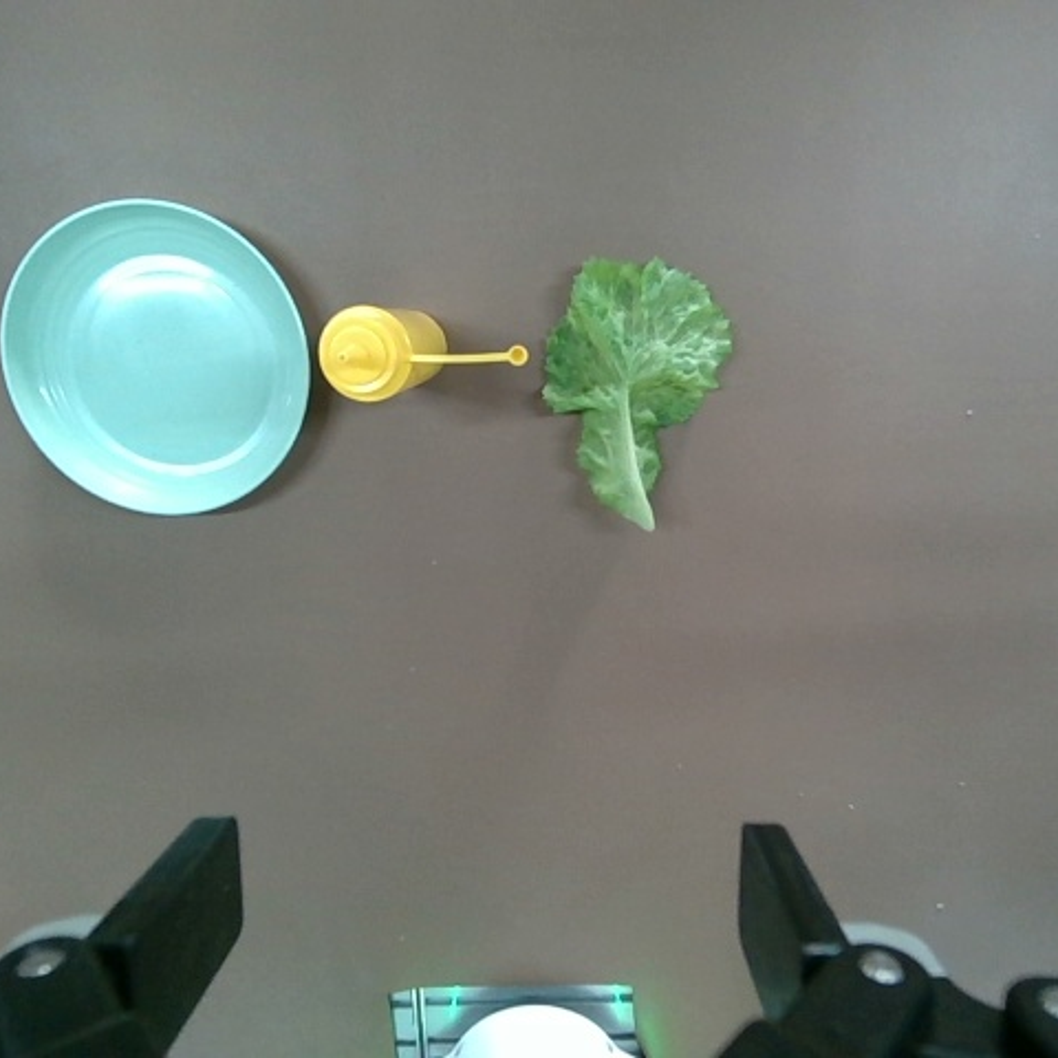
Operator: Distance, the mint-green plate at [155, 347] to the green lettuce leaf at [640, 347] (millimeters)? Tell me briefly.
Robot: From the mint-green plate at [155, 347] to the green lettuce leaf at [640, 347] it is 318 mm.
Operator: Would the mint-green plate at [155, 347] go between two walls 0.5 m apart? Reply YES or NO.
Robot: YES.
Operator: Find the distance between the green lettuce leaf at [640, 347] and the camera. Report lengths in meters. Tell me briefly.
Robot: In this image, the depth of the green lettuce leaf at [640, 347] is roughly 0.547 m.
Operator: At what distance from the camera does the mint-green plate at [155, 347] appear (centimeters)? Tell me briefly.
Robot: Along the camera's viewing axis, the mint-green plate at [155, 347] is 56.0 cm out.
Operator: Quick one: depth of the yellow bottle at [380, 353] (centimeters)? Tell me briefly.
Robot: The depth of the yellow bottle at [380, 353] is 41.8 cm.
